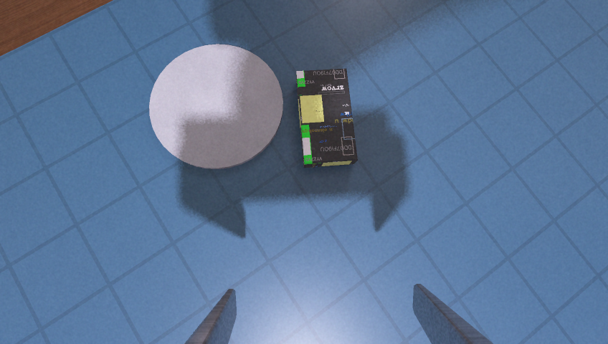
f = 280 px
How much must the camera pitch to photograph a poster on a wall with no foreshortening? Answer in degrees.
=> ~79°
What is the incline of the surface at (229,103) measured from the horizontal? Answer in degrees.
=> ~0°
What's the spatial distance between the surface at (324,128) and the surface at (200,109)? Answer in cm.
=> ~9.0 cm
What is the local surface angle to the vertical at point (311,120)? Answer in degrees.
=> ~90°
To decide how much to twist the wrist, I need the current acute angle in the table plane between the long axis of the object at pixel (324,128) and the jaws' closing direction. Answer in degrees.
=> ~87°
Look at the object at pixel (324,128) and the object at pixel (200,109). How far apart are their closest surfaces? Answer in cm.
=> ~1.1 cm
